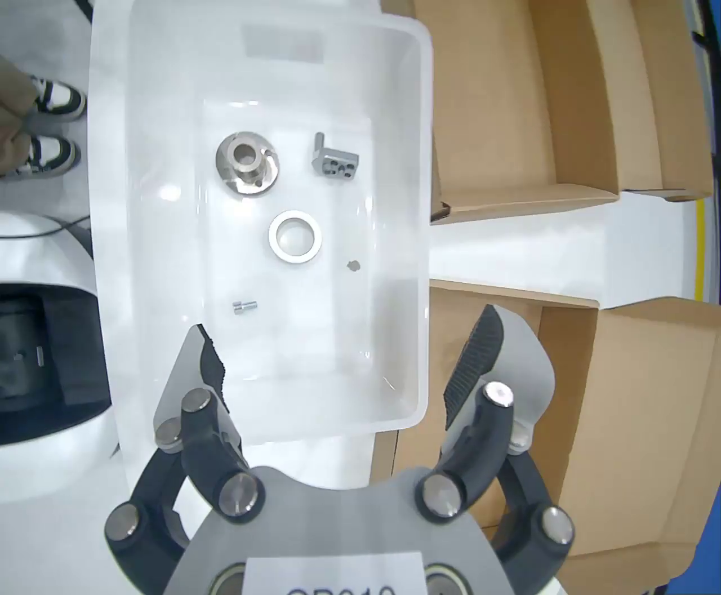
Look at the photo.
> Of the point at (435,331) and the bolt near (244,305), which has the smaller depth?
the bolt near (244,305)
> Which of the L-shaped bracket near (334,161) and the point at (508,86) is the camera farther from?
the point at (508,86)
> How far from the camera would you say the point at (281,107) is, in cm?
25.8 centimeters
> Depth of the flanged hub near (246,161) from the viewer, in cm?
25.0 centimeters
> So how far away from us is the point at (364,358) in this picture, in cm?
29.5 centimeters
> The point at (520,423) is how far from the camera, in cm?
7.6 centimeters
> camera to the point at (215,54) distance pls
Give it in cm.
19.8 centimeters
